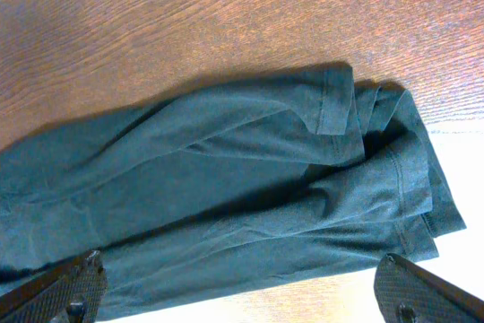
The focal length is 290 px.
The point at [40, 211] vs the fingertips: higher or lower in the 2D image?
higher

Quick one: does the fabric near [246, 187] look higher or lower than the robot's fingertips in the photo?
higher

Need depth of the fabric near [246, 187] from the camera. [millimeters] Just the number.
296

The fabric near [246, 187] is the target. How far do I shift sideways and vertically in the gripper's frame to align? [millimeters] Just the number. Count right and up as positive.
(5, -76)

